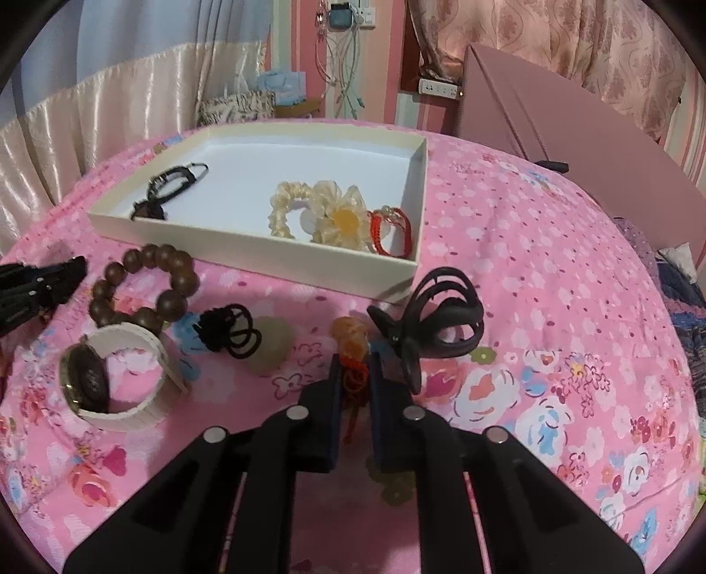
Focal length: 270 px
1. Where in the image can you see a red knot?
(x=355, y=375)
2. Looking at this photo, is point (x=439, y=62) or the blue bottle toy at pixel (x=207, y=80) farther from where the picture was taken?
This photo doesn't show any blue bottle toy.
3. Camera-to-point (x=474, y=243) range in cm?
19.8 cm
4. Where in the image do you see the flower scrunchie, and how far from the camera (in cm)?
(x=336, y=217), 17.1 cm
